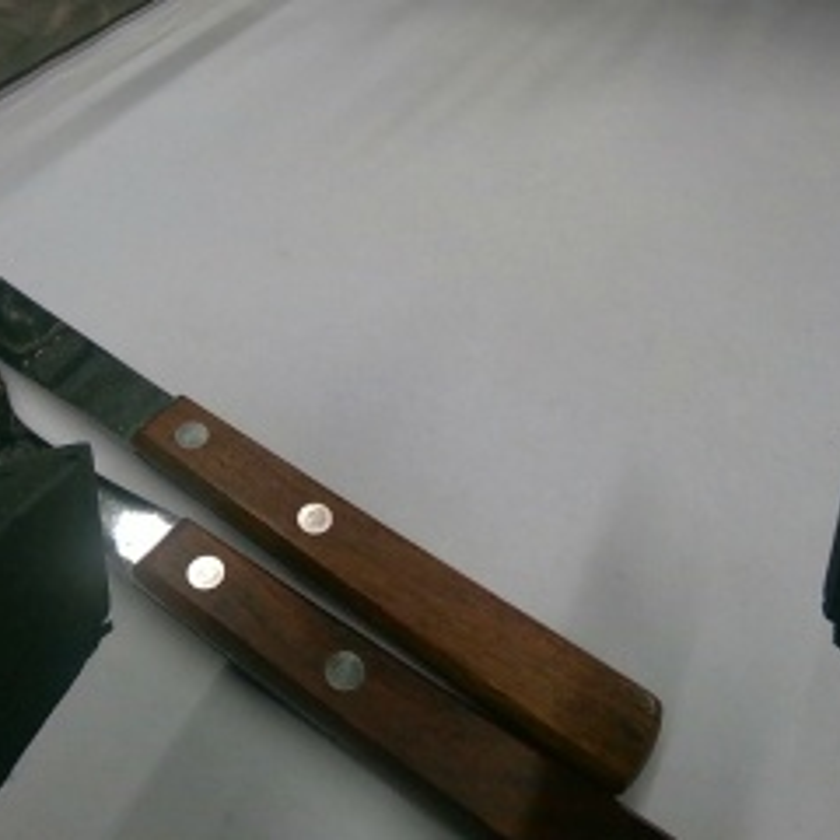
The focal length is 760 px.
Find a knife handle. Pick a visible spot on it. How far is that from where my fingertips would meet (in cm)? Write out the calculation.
Where the fingertips would meet: at (464, 463), depth ~ 11.2 cm
Knife handle: at (540, 684), depth ~ 11.2 cm
Ahead = object depth - fingertip depth = 11.2 - 11.2 = 0.0 cm
Right of the fingertips ~ 1.1 cm
Down from the fingertips ~ 3.3 cm
Distance = sqrt(ahead**2 + right**2 + down**2) = sqrt(0.0**2 + 1.1**2 + 3.3**2) = 3.5 cm
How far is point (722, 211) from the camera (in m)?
0.204
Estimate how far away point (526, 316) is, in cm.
17.2
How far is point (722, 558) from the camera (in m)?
0.140
